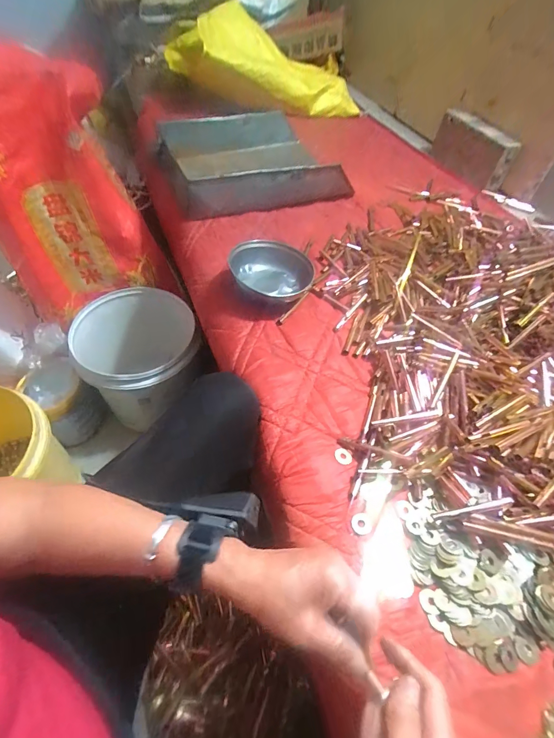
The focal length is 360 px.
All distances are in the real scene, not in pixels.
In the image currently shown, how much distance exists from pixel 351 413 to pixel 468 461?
15.4 centimetres

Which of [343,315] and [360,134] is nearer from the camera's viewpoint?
[343,315]

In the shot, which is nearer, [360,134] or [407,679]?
[407,679]

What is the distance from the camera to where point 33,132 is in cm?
63.1

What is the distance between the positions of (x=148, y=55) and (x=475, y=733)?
1.878 m

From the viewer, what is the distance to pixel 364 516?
40.6 centimetres

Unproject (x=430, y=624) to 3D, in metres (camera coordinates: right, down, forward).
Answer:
(0.150, 0.249, 0.348)

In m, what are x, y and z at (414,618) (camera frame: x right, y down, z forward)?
(0.135, 0.245, 0.351)

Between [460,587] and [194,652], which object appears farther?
[194,652]

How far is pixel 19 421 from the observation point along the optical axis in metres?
0.730

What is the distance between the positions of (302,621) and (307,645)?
0.017 meters

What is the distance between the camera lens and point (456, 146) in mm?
1029

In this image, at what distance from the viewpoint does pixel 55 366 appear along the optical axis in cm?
84.6

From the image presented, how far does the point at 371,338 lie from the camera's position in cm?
55.5

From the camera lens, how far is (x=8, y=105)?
586 millimetres

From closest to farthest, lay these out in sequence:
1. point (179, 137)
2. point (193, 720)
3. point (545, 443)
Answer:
point (545, 443) < point (193, 720) < point (179, 137)

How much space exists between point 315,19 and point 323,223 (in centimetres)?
84.2

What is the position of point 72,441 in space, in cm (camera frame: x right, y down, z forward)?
(-48.2, 16.9, 84.1)

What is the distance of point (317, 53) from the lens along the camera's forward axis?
122.5cm

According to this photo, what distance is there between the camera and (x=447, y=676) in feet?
1.076

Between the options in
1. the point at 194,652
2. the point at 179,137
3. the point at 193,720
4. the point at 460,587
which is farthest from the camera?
the point at 179,137

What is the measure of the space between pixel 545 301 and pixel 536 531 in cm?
35.6

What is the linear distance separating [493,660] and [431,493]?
156mm
